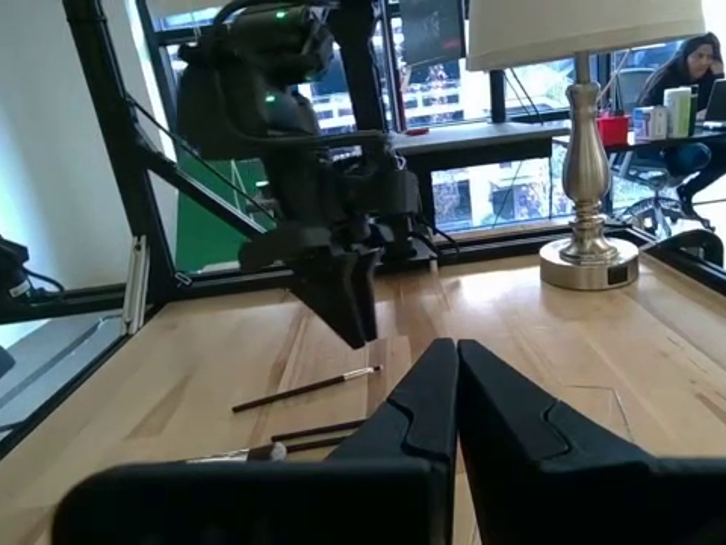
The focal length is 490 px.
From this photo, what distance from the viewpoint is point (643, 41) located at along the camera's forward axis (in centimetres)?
43.4

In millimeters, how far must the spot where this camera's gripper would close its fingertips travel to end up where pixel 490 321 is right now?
464

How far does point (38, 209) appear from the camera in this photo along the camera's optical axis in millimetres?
3230

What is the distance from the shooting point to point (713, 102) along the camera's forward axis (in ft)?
7.923

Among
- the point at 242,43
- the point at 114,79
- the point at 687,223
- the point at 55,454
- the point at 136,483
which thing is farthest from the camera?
the point at 687,223

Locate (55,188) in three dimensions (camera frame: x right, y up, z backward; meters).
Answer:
(-1.885, 0.518, -3.236)

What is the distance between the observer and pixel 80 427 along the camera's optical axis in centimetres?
48.1

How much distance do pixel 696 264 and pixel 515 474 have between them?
2.148ft

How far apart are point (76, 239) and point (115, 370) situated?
3198mm

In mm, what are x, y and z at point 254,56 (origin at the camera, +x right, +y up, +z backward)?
(-69, 140, -327)

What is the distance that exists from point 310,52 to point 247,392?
1.030ft

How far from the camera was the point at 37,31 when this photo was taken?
3.026m

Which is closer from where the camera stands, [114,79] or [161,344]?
[161,344]

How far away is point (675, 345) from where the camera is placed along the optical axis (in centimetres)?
44.0

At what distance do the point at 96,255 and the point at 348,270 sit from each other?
11.536ft

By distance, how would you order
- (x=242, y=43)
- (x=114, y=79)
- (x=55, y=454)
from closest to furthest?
(x=242, y=43) < (x=55, y=454) < (x=114, y=79)

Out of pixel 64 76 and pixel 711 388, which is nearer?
pixel 711 388

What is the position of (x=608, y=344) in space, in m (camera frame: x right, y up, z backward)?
(0.244, -0.071, -0.463)

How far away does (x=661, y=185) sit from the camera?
10.194 feet

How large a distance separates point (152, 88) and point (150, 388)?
11.018 feet

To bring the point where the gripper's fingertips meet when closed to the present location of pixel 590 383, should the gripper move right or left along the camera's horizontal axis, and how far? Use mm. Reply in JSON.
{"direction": "right", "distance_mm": 176}

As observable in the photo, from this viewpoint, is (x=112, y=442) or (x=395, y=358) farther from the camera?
(x=395, y=358)

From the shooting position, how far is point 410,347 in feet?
1.732

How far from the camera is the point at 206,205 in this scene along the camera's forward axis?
2.466ft

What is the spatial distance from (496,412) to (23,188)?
3732 mm

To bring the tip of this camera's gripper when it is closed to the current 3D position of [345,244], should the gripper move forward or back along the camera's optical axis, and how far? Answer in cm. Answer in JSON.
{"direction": "forward", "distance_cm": 28.3}

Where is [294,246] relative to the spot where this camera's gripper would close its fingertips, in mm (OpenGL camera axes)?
(-64, 35, -204)
